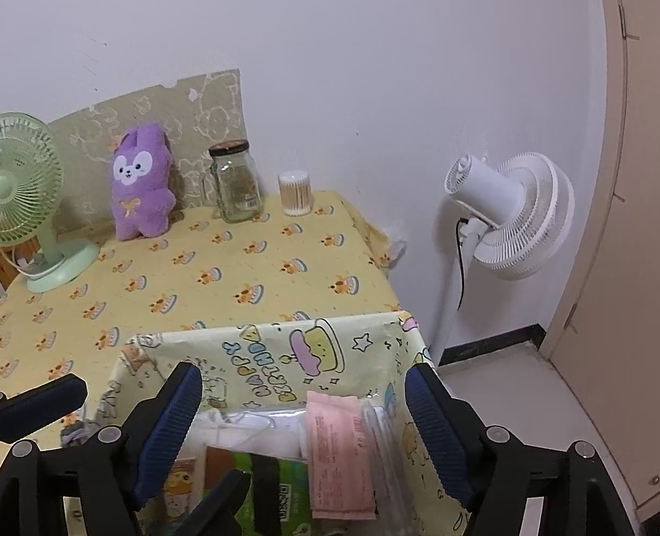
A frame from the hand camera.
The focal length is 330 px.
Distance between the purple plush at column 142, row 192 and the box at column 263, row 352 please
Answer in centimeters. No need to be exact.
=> Straight line: 48 centimeters.
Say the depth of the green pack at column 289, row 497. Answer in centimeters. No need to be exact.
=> The green pack at column 289, row 497 sits about 15 centimeters away.
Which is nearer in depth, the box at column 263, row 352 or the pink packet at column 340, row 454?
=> Should be the pink packet.
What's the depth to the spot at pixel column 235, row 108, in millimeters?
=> The spot at pixel column 235, row 108 sits about 587 millimeters away.
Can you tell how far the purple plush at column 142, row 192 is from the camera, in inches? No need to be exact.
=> 21 inches.
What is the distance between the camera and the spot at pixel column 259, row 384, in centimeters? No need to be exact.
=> It's roughly 22 centimeters from the lens.
